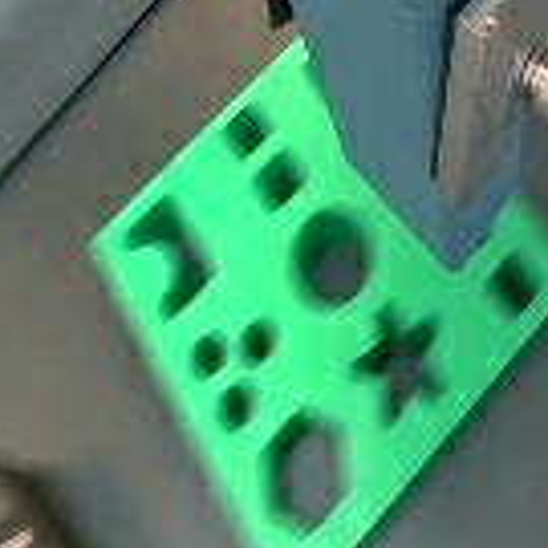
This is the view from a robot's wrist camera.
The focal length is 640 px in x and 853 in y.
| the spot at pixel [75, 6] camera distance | 53.5 centimetres |
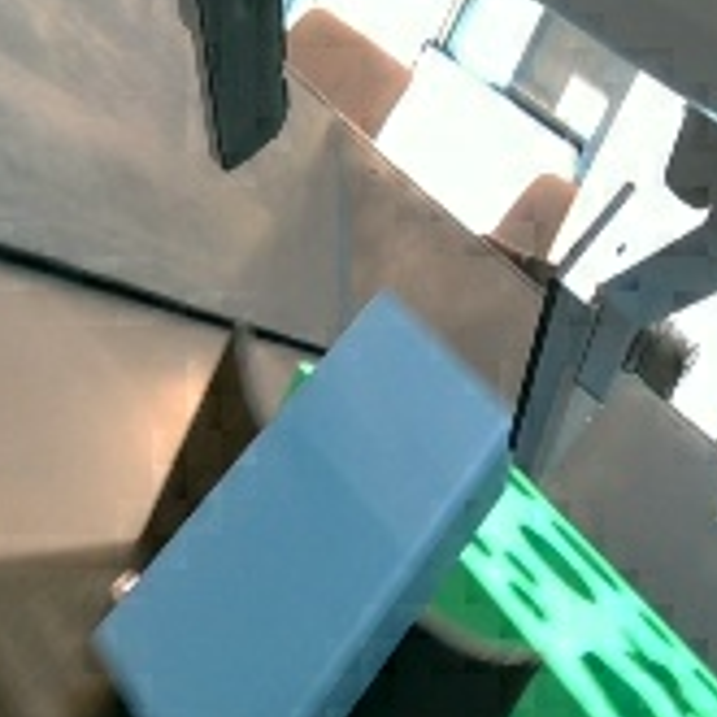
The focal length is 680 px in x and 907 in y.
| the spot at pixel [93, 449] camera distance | 26.8 centimetres |
